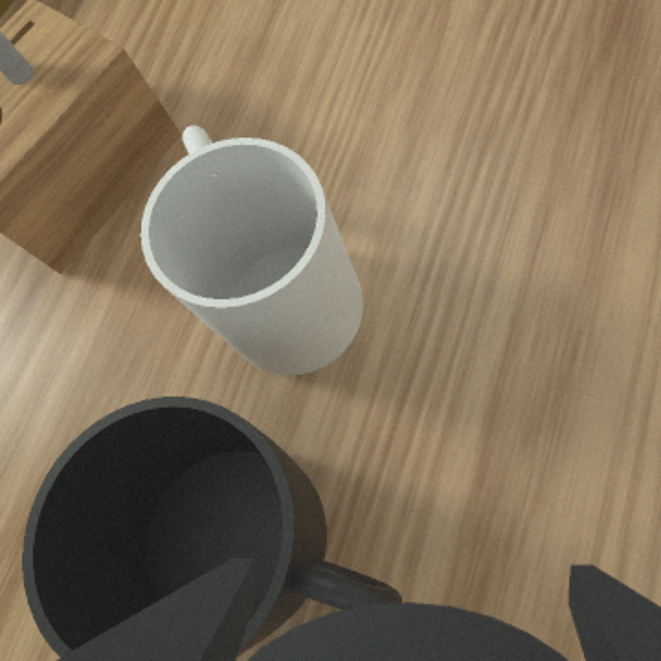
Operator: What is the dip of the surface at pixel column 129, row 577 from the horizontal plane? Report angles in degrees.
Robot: About 85°.
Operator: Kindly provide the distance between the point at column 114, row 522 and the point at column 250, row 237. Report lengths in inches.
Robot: About 5.5in.
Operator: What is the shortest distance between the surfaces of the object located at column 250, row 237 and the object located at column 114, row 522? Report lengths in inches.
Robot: About 1.2in.
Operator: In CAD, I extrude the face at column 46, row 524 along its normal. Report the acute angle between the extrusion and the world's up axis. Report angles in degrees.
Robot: About 88°.
